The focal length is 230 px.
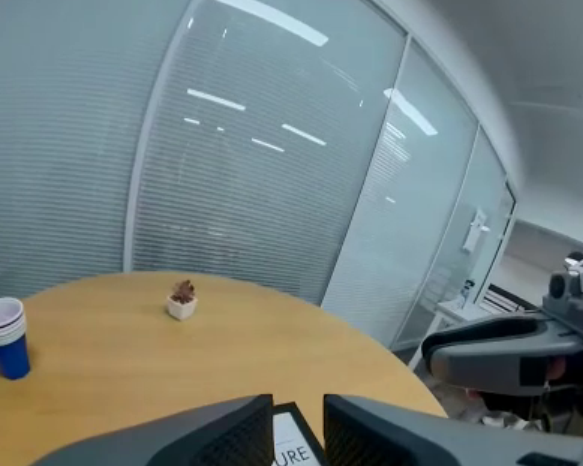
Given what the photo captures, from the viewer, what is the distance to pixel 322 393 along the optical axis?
348mm

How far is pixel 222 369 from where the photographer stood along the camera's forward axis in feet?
1.143

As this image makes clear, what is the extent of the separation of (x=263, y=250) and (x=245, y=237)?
120mm

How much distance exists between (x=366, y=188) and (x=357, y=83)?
0.586 meters

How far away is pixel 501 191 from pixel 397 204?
6.911 ft

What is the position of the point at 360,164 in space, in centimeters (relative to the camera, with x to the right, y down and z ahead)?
(38.5, -40.2, 127.5)

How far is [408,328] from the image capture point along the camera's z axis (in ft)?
6.551

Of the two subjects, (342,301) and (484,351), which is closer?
(484,351)

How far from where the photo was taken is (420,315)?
203.5 cm

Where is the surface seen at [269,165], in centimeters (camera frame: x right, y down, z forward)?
(-10.3, -31.4, 106.1)

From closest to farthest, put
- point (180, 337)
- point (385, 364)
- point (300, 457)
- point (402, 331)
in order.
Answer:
point (300, 457) < point (180, 337) < point (385, 364) < point (402, 331)

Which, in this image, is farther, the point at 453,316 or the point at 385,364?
the point at 453,316

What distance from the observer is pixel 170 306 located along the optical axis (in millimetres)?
457

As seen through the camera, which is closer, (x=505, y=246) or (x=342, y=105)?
(x=342, y=105)

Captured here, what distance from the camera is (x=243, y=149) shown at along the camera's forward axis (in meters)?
0.994

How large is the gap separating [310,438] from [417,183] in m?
1.683

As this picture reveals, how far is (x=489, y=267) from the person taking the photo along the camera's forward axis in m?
2.729

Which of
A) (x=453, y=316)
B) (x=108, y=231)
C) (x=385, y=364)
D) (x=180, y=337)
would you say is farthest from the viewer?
(x=453, y=316)

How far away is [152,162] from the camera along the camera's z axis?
0.843 meters

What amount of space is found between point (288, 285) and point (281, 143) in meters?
0.743

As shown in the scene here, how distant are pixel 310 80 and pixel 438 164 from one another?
1.166 metres

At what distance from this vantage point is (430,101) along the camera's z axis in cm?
140.3

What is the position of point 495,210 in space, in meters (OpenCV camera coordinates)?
(2.541, -0.418, 2.316)
